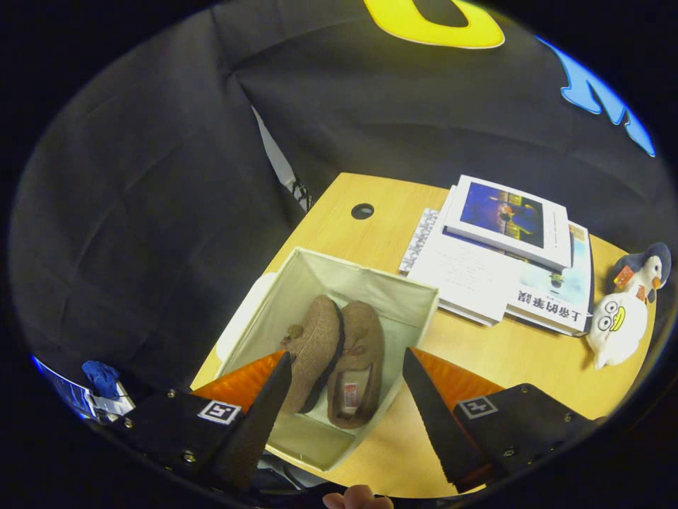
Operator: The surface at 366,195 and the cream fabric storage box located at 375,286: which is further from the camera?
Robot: the surface at 366,195
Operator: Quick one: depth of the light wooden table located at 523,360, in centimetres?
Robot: 26 centimetres
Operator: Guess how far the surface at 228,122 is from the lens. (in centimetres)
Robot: 61 centimetres
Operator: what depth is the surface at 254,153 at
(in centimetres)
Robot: 75 centimetres
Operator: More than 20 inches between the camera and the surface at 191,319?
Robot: yes
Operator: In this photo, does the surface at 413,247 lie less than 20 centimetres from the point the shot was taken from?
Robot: no
